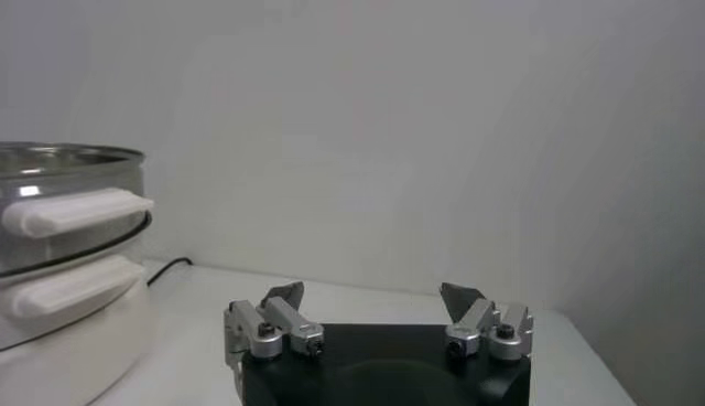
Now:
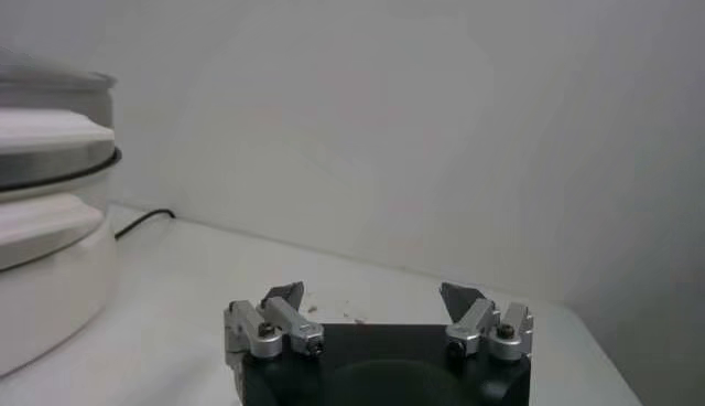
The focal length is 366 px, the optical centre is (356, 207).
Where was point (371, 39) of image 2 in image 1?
[356, 92]
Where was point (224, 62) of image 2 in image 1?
[228, 122]
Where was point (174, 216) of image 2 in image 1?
[191, 263]
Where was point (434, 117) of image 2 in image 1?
[419, 153]
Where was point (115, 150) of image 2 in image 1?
[146, 213]
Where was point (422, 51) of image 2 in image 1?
[401, 98]
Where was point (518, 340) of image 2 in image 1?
on the gripper
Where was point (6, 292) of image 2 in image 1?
[72, 343]
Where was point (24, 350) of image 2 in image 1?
[86, 392]
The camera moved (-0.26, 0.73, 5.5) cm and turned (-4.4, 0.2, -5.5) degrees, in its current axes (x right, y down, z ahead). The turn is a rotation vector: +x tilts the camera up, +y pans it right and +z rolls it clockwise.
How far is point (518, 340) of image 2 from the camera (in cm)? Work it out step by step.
In image 1: it moves with the camera, so can't triangulate
Depth ≈ 14.9 cm
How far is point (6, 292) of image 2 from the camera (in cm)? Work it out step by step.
In image 1: (72, 343)
Lens distortion: small
With the camera's turn undone = (72, 343) rotated by (4.4, -0.2, 5.5) degrees = (66, 285)
Parallax in x = 66 − 6 = 60 px
Pixels from centre = 66 − 356 = -290 px
Depth = (focal length × move right − pixels from centre × move ahead) ÷ parallax = (366 × (-0.26) − (-290) × 5.5) ÷ 60 = (-95.16 − (-1595)) ÷ 60 = 1499.84 ÷ 60 = 25.0 cm
